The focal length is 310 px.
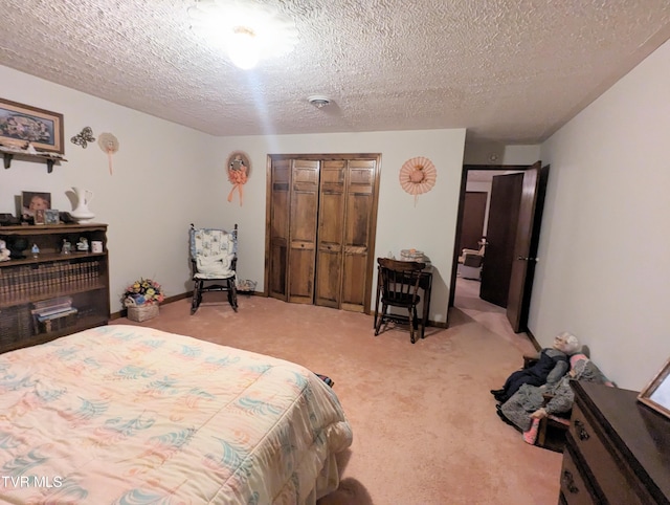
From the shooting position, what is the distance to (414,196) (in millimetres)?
3809

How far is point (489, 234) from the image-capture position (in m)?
5.25

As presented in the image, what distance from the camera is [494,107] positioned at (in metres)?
2.78

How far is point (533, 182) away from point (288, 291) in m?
3.33

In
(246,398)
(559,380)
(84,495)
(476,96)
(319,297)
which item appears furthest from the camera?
(319,297)

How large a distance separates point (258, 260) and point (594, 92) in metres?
4.08

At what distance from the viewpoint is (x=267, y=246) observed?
15.0ft

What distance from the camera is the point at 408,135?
148 inches

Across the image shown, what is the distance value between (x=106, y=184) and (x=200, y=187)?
1368mm

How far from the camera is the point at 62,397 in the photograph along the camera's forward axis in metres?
1.12

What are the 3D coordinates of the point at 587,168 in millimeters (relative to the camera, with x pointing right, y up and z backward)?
(2019, 673, -2498)

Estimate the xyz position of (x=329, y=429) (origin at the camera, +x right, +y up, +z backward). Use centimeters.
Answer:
(-3, -82, -145)

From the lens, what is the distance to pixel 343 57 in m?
2.01

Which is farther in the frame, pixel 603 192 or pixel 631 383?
pixel 603 192

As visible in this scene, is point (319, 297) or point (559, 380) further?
point (319, 297)

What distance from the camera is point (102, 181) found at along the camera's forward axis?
128 inches

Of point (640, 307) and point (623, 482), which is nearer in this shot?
point (623, 482)

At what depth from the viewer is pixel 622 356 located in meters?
1.76

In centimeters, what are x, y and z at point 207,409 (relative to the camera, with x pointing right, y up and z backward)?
(-44, -55, -109)

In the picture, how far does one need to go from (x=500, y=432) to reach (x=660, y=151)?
1843 mm

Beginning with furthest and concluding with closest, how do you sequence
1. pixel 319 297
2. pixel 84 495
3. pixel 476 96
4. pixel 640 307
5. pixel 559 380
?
pixel 319 297, pixel 476 96, pixel 559 380, pixel 640 307, pixel 84 495

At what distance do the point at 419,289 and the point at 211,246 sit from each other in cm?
277

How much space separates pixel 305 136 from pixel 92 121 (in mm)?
2299
